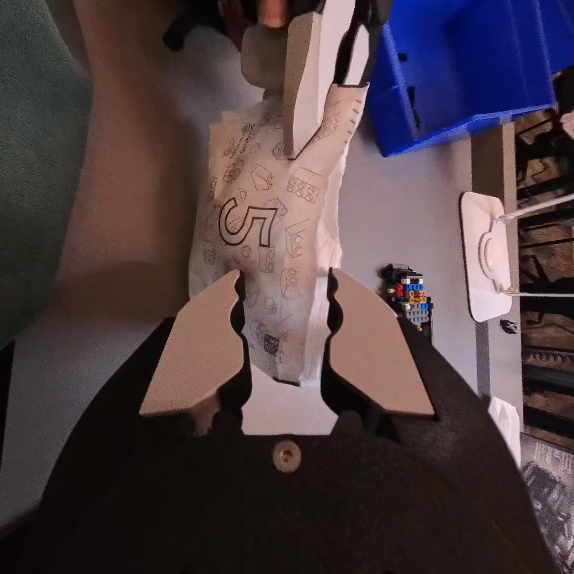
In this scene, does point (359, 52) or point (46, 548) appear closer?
point (46, 548)

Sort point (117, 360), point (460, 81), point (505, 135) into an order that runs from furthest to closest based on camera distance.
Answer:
point (505, 135) → point (460, 81) → point (117, 360)

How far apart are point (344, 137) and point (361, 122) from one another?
223 mm

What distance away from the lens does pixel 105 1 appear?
0.173 metres

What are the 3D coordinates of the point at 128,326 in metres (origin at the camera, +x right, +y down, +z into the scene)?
(-0.112, 0.028, 0.170)

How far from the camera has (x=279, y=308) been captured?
0.128 meters

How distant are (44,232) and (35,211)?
0.011m

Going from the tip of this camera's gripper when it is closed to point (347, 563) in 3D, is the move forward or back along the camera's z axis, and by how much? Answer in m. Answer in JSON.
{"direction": "back", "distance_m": 0.107}

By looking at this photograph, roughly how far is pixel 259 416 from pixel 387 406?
0.182 metres

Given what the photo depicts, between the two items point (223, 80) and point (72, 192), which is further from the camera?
point (223, 80)

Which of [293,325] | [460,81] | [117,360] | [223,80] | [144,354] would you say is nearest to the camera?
[144,354]

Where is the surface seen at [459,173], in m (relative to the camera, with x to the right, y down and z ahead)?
(0.296, -0.195, 0.413)

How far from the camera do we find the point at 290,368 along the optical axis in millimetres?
125

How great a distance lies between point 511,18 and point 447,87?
0.100 meters

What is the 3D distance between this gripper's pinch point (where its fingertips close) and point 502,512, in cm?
11.8

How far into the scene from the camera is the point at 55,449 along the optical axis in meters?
0.149

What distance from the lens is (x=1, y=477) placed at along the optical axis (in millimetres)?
137

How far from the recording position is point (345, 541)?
1.54 inches

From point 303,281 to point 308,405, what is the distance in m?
0.170

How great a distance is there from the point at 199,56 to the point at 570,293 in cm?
247.3

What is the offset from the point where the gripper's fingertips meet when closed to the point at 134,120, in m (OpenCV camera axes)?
(-0.113, -0.115, 0.034)

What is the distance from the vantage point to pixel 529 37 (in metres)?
0.349

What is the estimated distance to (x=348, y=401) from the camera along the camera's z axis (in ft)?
0.227

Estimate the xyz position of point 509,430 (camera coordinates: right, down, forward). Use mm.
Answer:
(378, 243, 409)

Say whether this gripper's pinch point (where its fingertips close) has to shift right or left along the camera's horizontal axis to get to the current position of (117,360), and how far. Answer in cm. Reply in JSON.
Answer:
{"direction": "left", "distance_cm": 11.7}

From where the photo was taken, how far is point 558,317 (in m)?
2.743
